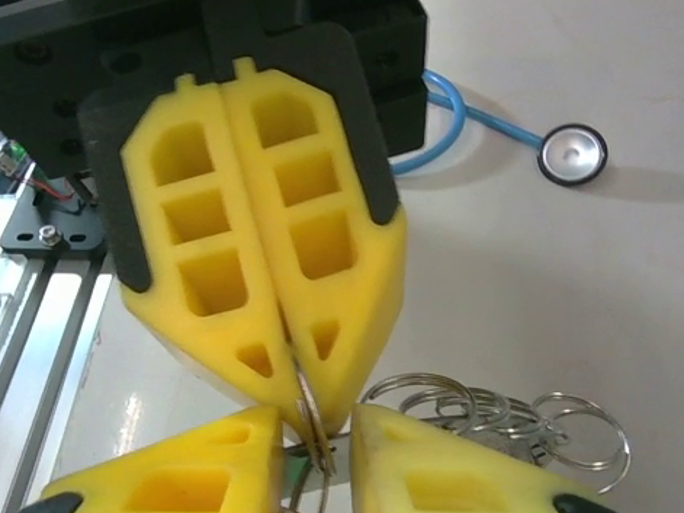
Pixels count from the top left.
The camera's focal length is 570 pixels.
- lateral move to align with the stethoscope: Right: 0.180 m.
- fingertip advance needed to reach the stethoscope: 0.316 m.
